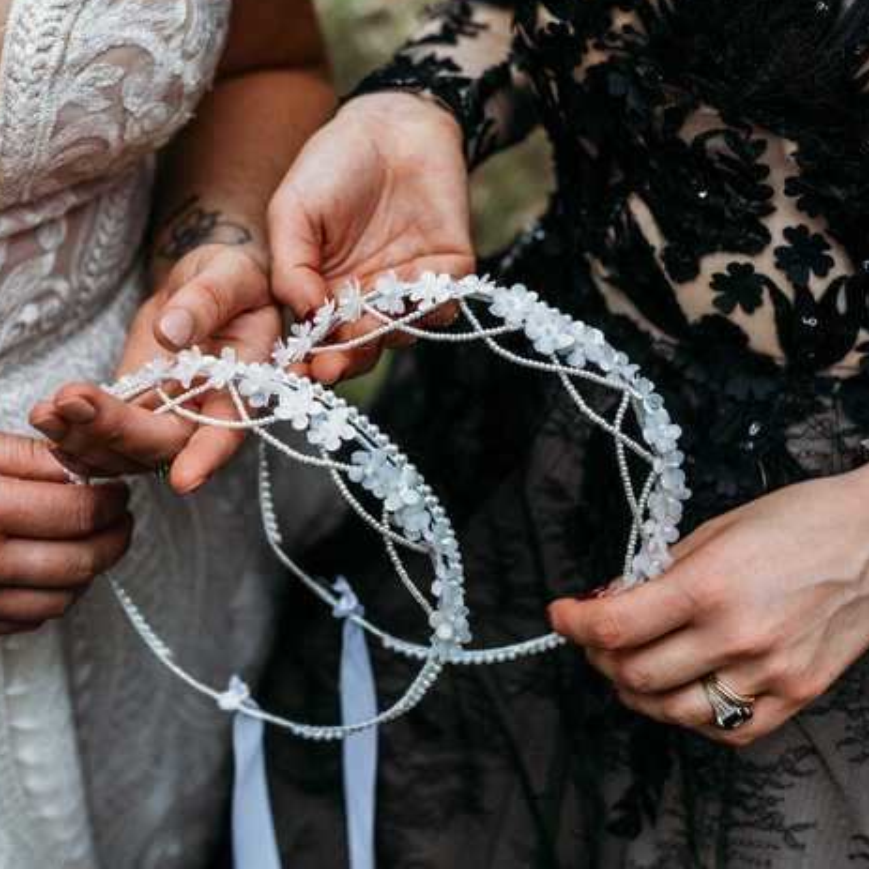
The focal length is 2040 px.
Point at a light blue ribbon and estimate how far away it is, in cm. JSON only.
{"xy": [250, 787], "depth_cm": 80.4}
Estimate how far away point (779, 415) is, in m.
0.722
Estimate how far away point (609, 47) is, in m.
0.718
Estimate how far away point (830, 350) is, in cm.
71.2
